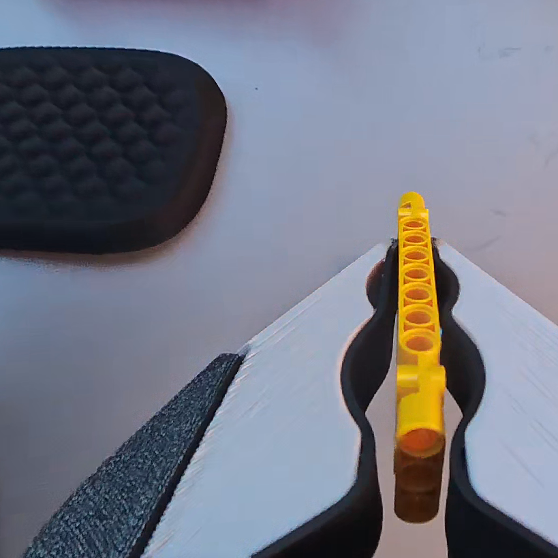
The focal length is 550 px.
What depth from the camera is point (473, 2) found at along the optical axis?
12.69 inches

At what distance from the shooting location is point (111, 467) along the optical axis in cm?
8.2

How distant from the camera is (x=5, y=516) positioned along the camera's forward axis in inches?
11.54

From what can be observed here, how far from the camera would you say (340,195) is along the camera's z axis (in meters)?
0.302

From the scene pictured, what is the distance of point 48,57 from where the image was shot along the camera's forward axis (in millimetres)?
374

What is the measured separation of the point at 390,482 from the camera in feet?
0.781
